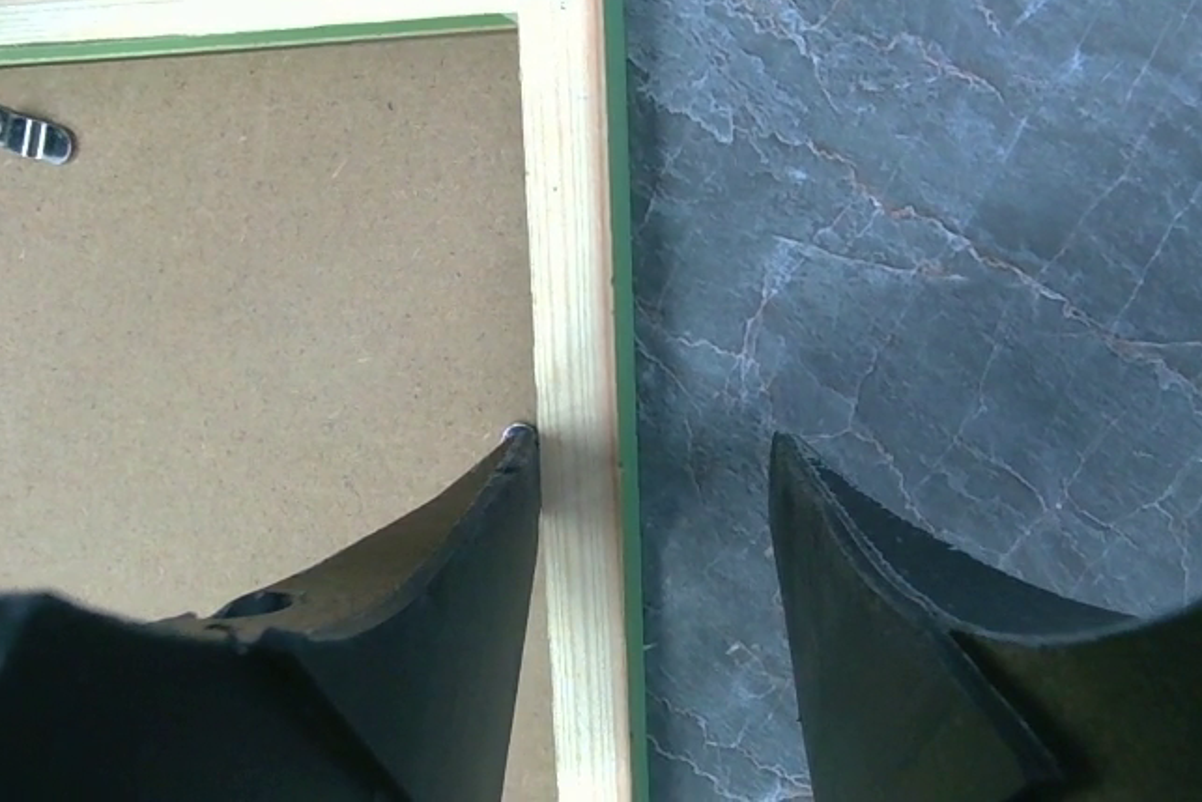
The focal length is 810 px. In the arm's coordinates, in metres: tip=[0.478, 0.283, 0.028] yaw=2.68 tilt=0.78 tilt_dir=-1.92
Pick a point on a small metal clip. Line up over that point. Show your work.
Small metal clip: at (28, 137)
Going straight down, the gripper lands at: (663, 432)
Gap right in the image ≈ -0.127 m
Gap up in the image ≈ 0.060 m
Image right, in the arm's axes = (cos(yaw), sin(yaw)) = (cos(2.68), sin(2.68)) = (-0.895, 0.445)
Image up, in the arm's axes = (-sin(yaw), cos(yaw)) = (-0.445, -0.895)
Move = gap right × image right + gap up × image up = -0.127 × (-0.895, 0.445) + 0.060 × (-0.445, -0.895) = (0.087, -0.110) m
New position = tip + move = (0.478, 0.283) + (0.087, -0.110) = (0.565, 0.173) m
Length of the move = √(0.087² + (-0.110)²) = 0.140 m
Lined up already (within 0.02 m)? 0.140 ≥ 0.02, so no
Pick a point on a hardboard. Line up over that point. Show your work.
Hardboard: at (206, 316)
Going straight down, the gripper lands at: (663, 432)
Gap right in the image ≈ -0.092 m
Gap up in the image ≈ 0.023 m
Image right, in the arm's axes = (cos(yaw), sin(yaw)) = (cos(2.68), sin(2.68)) = (-0.895, 0.445)
Image up, in the arm's axes = (-sin(yaw), cos(yaw)) = (-0.445, -0.895)
Move = gap right × image right + gap up × image up = -0.092 × (-0.895, 0.445) + 0.023 × (-0.445, -0.895) = (0.072, -0.062) m
New position = tip + move = (0.478, 0.283) + (0.072, -0.062) = (0.550, 0.221) m
Length of the move = √(0.072² + (-0.062)²) = 0.095 m
Lined up already (within 0.02 m)? 0.095 ≥ 0.02, so no
